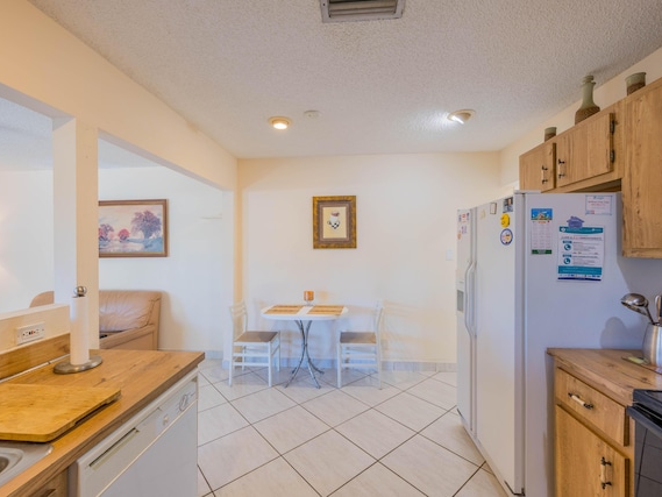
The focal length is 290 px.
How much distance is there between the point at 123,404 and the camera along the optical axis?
3.05 ft

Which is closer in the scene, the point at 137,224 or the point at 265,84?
the point at 265,84

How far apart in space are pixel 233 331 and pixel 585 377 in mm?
2837

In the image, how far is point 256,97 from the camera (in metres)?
2.01

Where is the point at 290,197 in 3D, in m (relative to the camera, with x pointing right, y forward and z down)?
(-0.49, 3.41, -0.61)

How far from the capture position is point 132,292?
3456mm

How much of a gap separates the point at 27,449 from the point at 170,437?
0.50 m

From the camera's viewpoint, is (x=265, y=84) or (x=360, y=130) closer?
(x=265, y=84)

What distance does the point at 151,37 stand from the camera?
1.43 m

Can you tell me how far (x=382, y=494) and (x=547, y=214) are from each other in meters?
1.78

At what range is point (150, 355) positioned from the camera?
139 cm

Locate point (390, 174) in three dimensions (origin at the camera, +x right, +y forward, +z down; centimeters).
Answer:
(67, 333, -85)

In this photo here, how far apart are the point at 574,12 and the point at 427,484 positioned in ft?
8.33

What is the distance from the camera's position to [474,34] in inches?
56.9

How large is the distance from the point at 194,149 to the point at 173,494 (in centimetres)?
236

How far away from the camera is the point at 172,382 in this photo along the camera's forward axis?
3.82 ft

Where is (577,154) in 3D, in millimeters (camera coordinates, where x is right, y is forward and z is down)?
(1419, 1704, -544)

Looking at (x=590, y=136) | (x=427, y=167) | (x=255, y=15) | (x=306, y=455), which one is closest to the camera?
(x=255, y=15)

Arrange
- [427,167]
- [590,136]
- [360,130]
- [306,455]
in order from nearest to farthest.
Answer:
1. [590,136]
2. [306,455]
3. [360,130]
4. [427,167]

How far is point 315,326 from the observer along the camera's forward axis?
3.35m

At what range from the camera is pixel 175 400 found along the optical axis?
1.19 m

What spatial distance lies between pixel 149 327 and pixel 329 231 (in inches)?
92.3
